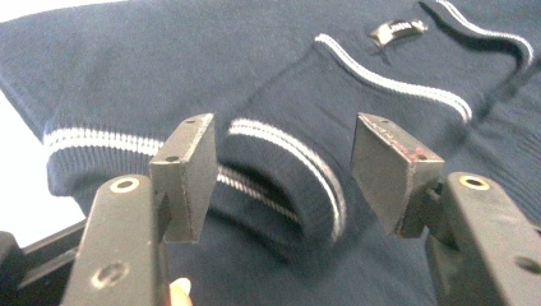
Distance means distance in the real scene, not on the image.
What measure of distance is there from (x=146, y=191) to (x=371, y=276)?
0.109m

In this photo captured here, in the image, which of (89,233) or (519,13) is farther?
(519,13)

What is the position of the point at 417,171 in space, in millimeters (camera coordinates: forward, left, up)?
(77, -41, -5)

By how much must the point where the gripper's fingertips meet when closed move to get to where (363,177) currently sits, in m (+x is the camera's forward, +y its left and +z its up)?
(-0.003, -0.030, -0.014)

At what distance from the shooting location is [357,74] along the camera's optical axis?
20.1 cm

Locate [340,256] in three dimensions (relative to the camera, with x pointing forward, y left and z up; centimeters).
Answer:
(13.1, -3.3, -4.9)

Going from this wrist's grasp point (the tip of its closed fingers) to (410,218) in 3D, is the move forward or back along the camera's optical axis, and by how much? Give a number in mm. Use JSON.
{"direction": "back", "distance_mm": 27}

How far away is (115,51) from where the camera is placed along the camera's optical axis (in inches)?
6.88

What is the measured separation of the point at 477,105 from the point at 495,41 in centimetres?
10.2

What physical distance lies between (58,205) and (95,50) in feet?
0.329

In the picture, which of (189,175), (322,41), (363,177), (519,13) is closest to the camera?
(189,175)

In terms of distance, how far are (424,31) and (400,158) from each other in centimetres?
23.3

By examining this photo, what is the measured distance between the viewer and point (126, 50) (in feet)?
0.584

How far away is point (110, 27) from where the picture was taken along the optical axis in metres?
0.186

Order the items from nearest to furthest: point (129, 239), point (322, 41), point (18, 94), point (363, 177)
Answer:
point (129, 239), point (363, 177), point (18, 94), point (322, 41)

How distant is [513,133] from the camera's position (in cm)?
19.8

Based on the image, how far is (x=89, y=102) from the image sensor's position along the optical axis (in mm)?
149

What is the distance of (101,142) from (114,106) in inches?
1.26

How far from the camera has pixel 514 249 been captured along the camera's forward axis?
0.053 meters

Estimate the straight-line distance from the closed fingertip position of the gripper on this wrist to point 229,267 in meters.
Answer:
0.065

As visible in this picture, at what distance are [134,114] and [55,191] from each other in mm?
52

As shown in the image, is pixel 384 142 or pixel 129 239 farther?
pixel 384 142

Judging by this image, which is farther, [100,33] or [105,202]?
[100,33]

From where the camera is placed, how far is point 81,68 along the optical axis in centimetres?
16.2

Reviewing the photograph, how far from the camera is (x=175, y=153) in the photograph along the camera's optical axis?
0.259 ft

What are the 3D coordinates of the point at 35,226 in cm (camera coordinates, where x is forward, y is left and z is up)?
(12.1, 10.4, -3.2)

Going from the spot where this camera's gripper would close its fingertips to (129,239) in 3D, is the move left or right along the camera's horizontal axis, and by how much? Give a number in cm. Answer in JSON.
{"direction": "left", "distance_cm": 3.3}
